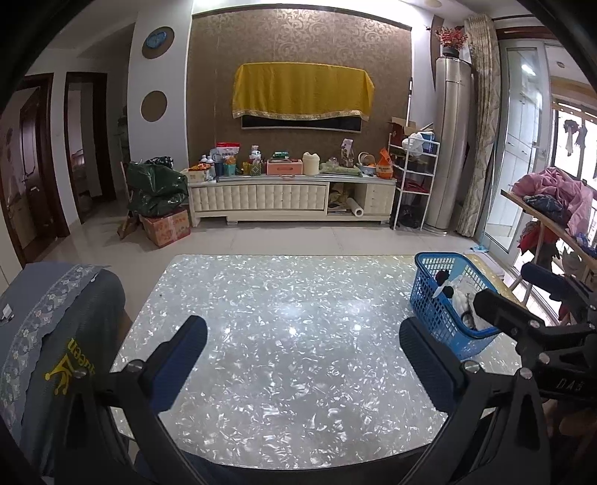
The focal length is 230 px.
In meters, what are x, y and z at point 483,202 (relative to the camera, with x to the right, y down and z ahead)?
(1.754, -0.450, 1.654)

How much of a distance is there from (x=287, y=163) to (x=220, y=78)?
1045mm

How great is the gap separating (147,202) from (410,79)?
2.543 m

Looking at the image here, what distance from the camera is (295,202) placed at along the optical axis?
178.4 cm

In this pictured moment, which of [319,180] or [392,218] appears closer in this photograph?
[319,180]

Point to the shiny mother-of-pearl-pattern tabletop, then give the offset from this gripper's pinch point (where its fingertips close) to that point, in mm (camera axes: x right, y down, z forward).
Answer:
[284, 310], offset (-40, 107, 389)

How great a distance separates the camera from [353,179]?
169.0cm

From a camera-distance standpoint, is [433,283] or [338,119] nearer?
[433,283]

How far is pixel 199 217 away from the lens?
5.851 ft

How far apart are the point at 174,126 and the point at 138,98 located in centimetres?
56.0

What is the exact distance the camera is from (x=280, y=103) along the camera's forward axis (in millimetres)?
1590

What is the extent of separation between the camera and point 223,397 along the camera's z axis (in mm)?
322

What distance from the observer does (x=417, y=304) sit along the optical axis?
1.609ft

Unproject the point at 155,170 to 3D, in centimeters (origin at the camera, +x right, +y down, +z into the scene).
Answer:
(-113.7, -61.3, 143.8)

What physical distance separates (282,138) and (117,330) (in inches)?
70.99

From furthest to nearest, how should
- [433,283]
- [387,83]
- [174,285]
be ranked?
[387,83] > [174,285] > [433,283]

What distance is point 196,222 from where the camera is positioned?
179.3cm

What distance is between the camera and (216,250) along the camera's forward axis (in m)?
1.503
